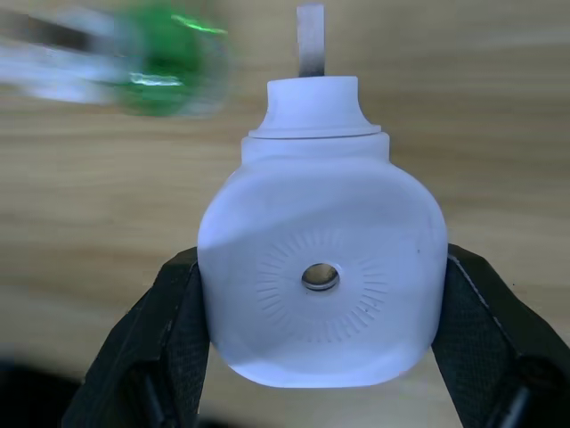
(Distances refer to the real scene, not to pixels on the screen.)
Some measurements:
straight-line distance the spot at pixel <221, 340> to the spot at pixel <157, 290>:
2 cm
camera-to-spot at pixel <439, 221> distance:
8 cm
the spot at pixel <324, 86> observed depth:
7 cm
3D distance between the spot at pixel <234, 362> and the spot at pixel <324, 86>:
7 cm
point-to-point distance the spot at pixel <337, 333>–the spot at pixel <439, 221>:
4 cm
